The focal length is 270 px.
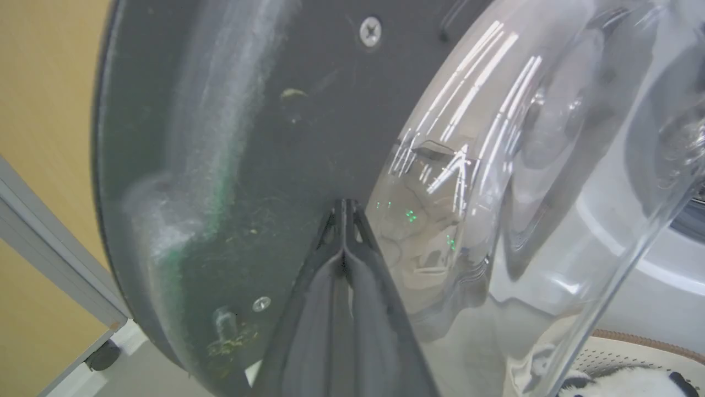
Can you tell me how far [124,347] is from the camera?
2.031 feet

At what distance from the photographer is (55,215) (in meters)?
0.401

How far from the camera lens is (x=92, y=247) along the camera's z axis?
45.5cm

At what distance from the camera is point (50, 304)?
1.485ft

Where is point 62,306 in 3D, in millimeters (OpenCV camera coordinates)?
(-530, 211, 468)

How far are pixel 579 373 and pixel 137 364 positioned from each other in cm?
91.4

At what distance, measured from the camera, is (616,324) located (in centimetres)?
45.3

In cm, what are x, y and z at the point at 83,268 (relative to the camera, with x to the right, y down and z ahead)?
(-47.4, 13.7, 46.1)

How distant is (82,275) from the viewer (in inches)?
18.36

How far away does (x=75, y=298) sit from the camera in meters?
0.476

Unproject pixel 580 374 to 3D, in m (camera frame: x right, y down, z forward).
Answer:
(0.411, 0.323, 0.449)

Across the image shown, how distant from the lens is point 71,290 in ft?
1.530

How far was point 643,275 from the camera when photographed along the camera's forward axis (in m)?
0.390
